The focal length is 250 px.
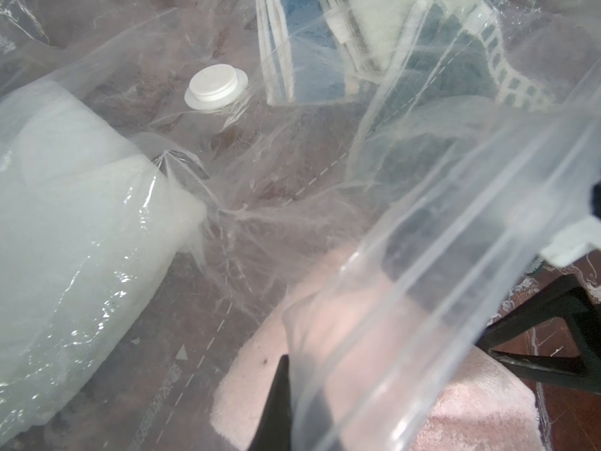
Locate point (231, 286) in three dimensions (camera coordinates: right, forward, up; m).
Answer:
(-0.058, 0.210, -0.048)

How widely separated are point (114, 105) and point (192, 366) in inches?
8.91

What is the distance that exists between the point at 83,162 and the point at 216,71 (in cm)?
14.6

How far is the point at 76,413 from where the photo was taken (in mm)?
176

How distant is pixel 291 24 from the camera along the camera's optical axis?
241 mm

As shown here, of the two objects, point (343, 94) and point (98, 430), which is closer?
point (98, 430)

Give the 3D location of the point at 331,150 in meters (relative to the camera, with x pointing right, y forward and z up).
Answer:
(0.030, 0.249, 0.069)

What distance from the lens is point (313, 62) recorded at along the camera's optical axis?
23.4 centimetres

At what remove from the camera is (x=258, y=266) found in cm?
21.6

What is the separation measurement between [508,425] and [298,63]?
0.981ft

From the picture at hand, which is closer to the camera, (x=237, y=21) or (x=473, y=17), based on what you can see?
(x=473, y=17)

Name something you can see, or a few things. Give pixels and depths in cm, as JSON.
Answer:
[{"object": "cap", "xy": [216, 88], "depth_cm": 24.1}]

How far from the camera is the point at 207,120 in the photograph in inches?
9.42

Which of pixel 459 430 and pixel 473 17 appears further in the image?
pixel 473 17

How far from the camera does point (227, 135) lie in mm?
238

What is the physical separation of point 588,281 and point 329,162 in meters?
0.281

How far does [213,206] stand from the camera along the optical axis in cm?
22.2

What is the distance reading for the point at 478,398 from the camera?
160 mm
